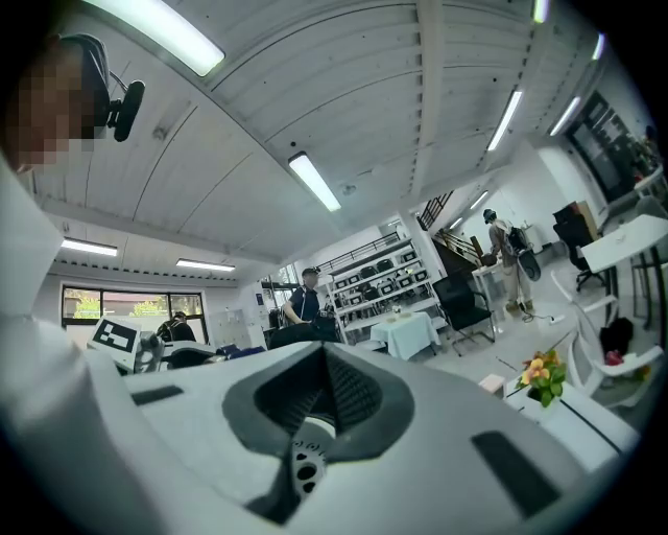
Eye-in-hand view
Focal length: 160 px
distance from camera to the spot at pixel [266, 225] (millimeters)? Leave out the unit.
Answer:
2638
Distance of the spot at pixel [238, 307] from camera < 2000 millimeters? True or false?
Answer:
false
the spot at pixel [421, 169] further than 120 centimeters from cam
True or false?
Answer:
true
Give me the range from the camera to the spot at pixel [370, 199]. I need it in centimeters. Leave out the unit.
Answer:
290.7
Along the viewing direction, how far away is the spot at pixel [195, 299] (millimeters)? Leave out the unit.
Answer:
3483
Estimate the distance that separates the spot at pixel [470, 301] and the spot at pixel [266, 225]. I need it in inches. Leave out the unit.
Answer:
129.9
